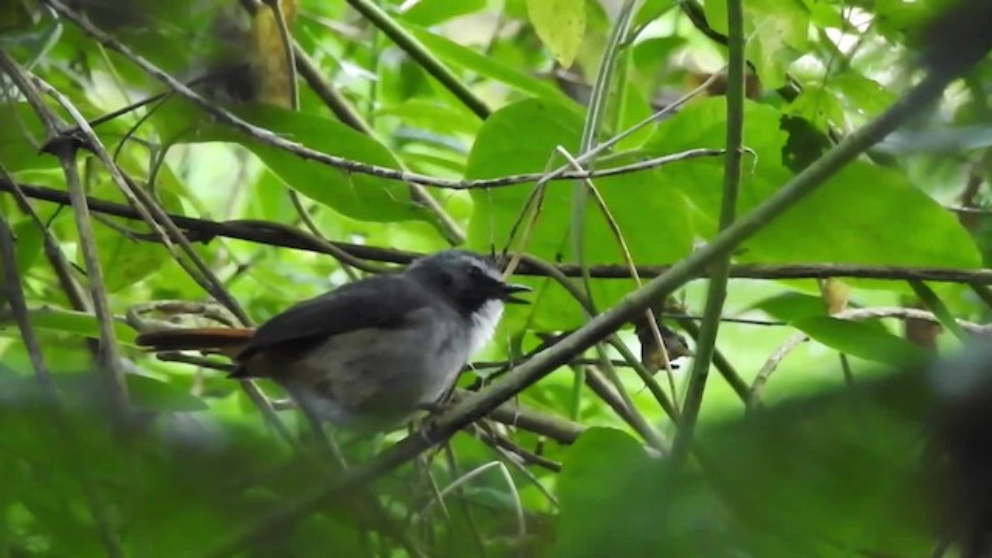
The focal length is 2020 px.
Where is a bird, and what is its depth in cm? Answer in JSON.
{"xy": [369, 338], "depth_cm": 76.2}
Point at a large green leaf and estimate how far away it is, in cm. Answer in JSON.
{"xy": [825, 214], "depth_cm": 65.1}
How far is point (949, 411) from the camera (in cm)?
35.0
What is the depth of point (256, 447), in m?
0.38
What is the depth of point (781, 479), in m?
0.35
